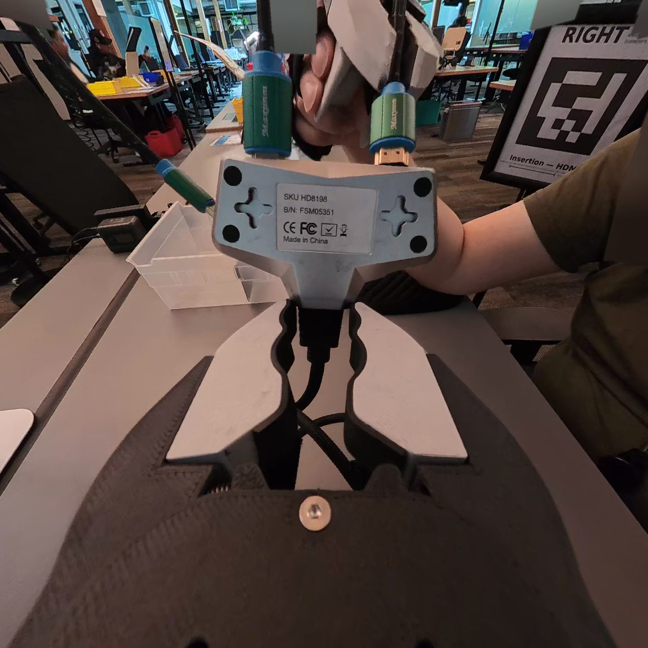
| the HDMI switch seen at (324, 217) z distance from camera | 112 millimetres |
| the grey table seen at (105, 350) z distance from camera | 394 millimetres |
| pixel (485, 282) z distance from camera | 387 millimetres |
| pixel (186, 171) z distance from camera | 1074 millimetres |
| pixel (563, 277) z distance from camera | 1630 millimetres |
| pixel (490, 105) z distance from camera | 4545 millimetres |
